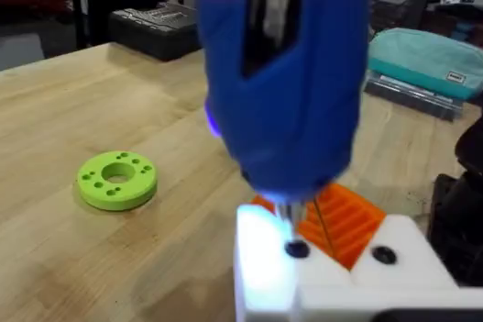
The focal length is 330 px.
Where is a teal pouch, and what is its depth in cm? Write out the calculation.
Pixel: (418, 56)
Edge pixels: (421, 87), (437, 35)
Apparent span = √((437 - 421)² + (87 - 35)²) = 54 px
True span ≈ 10.9 cm
Distance = focal length · true span / apparent span = 330 · 10.9 / 54 = 66.6 cm
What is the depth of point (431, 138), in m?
0.61
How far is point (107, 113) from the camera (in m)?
0.52
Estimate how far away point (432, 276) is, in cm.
10.3
